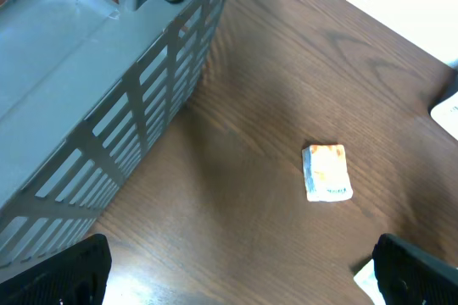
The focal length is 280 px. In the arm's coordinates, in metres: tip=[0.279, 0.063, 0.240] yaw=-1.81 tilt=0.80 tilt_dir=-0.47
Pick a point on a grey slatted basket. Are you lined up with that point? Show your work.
Grey slatted basket: at (38, 221)
Where the gripper would land if lowered straight down: (188, 245)
Offset right in the image ≈ -0.093 m
Offset up in the image ≈ 0.012 m
Image right, in the arm's axes = (cos(yaw), sin(yaw)) = (cos(-1.81), sin(-1.81)) = (-0.237, -0.972)
Image up, in the arm's axes = (-sin(yaw), cos(yaw)) = (0.972, -0.237)
Move = offset right × image right + offset up × image up = -0.093 × (-0.237, -0.972) + 0.012 × (0.972, -0.237) = (0.034, 0.088) m
New position = tip + move = (0.279, 0.063) + (0.034, 0.088) = (0.313, 0.151) m
Length of the move = √(0.034² + 0.088²) = 0.094 m
Lined up (within 0.02 m)? 0.094 ≥ 0.02, so no
